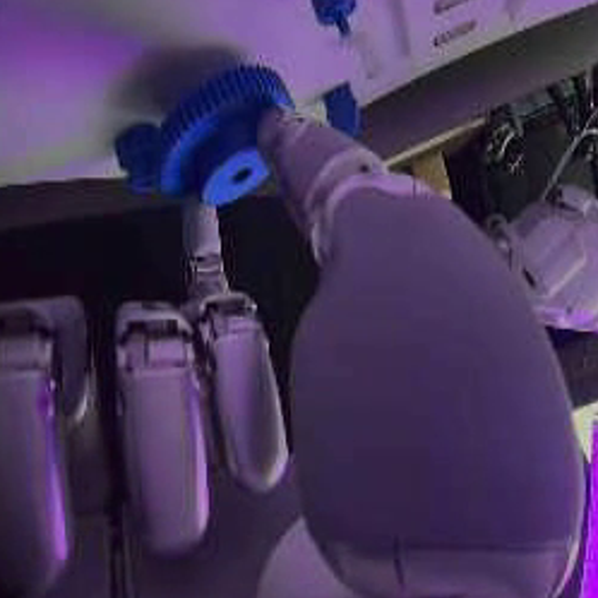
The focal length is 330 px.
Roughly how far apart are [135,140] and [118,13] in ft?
0.211

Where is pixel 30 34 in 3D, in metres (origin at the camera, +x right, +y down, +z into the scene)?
(-0.068, -0.053, 0.053)

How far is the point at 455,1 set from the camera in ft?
0.352

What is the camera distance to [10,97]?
2.60 inches

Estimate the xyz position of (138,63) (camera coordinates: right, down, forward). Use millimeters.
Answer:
(-54, -63, 88)

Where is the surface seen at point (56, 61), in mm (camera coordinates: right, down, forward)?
(-70, -54, 67)

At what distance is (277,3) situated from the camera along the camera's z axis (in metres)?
0.091

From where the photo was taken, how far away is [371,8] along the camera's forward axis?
111mm

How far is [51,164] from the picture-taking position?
0.113m

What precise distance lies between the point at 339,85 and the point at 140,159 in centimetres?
12.1

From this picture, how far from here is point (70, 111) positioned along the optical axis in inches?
3.59

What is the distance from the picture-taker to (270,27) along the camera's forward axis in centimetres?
10.3

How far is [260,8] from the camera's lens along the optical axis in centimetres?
9.1

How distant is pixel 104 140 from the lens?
0.122 meters
